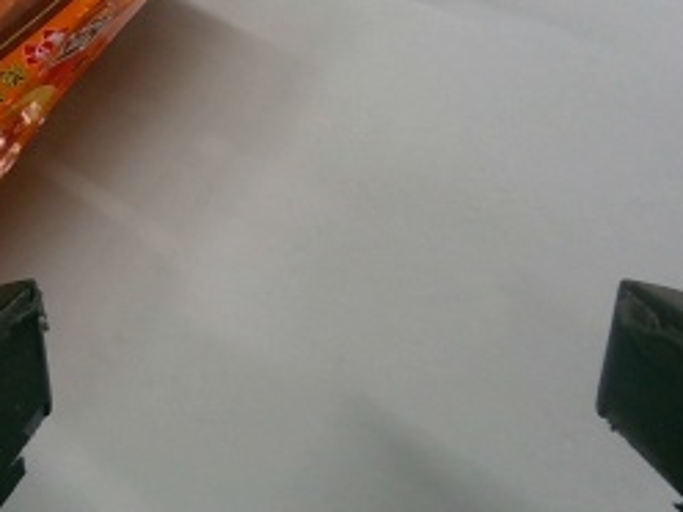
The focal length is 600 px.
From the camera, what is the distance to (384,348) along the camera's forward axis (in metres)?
0.16

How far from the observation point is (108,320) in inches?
6.19

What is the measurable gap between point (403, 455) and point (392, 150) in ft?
0.32

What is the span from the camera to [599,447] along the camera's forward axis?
0.475ft

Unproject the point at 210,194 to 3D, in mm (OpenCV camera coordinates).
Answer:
(-41, -19, 183)

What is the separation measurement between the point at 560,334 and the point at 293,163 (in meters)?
0.09

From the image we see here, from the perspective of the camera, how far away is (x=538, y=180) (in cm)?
18.9

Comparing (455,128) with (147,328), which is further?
(455,128)

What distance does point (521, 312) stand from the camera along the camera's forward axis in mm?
163

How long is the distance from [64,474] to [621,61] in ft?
0.71

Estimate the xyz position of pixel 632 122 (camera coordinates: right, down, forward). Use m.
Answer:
(0.092, -0.042, 0.203)

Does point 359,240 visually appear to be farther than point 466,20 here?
No

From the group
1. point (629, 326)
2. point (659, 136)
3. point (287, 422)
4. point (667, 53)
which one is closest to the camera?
point (629, 326)

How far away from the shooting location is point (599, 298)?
6.56 inches

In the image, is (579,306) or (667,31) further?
(667,31)

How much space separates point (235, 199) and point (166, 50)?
7.9cm

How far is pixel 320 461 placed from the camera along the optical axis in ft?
0.46

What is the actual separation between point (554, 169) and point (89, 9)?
16.9 cm

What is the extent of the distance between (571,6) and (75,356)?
21.4 cm

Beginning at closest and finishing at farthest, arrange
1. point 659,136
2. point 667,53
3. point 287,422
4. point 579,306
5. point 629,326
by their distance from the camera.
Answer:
point 629,326
point 287,422
point 579,306
point 659,136
point 667,53

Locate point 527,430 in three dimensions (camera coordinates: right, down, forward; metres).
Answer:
(0.043, 0.041, 0.146)

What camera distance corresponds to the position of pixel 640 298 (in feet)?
0.29

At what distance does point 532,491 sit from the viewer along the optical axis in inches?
5.45
